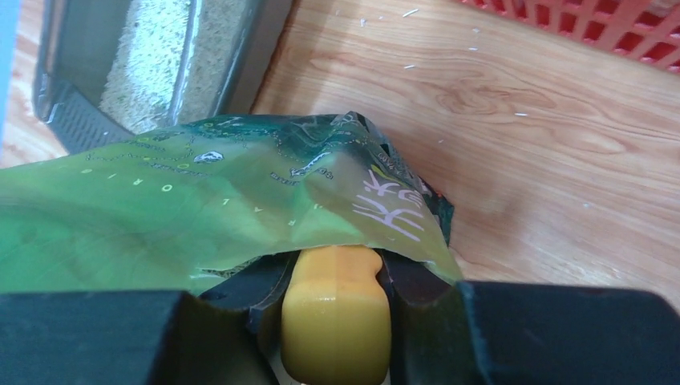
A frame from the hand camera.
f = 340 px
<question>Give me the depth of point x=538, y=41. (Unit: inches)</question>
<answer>Approximately 9.5 inches</answer>
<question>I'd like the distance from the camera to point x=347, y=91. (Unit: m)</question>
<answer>Approximately 0.308 meters</answer>
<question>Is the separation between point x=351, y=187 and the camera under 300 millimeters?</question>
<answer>Yes</answer>
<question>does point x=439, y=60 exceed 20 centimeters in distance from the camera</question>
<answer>Yes</answer>
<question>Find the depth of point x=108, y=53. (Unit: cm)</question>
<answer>Approximately 42.5 centimeters</answer>
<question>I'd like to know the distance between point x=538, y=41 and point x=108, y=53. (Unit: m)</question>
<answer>Approximately 0.470 meters</answer>
